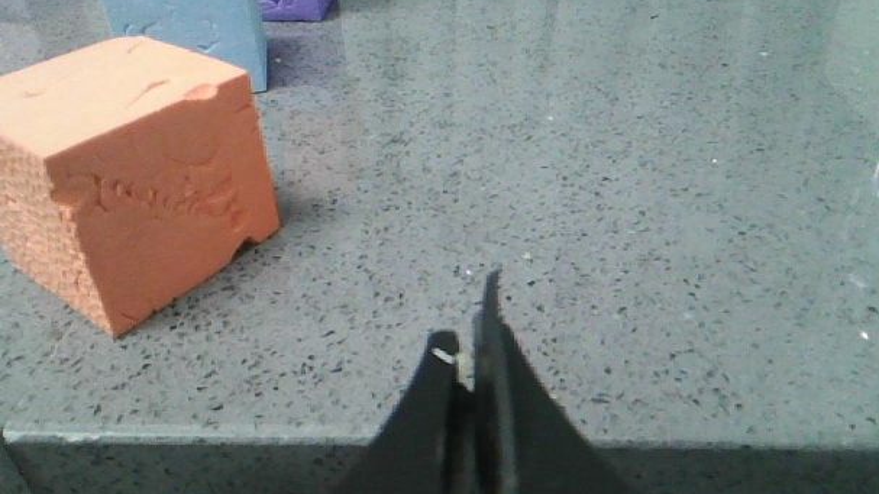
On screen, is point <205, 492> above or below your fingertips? below
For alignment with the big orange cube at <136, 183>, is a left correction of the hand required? yes
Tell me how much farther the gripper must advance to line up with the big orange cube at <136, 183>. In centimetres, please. 8.2 cm
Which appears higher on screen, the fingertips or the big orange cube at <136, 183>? the big orange cube at <136, 183>
